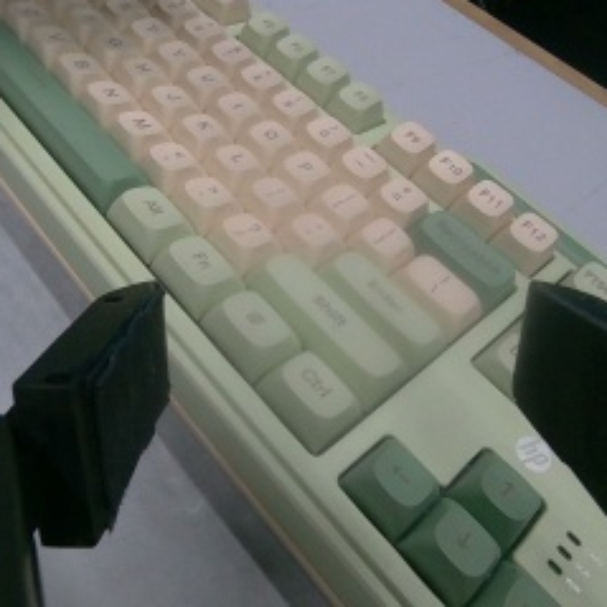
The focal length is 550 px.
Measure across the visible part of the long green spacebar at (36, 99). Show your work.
True size ≈ 1.7 cm
Edges: (18, 116), (56, 82)
Size in pixels = √((56 - 18)² + (116 - 82)²) = 51 px
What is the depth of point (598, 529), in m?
0.137
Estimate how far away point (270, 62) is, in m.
0.232
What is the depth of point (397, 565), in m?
0.120
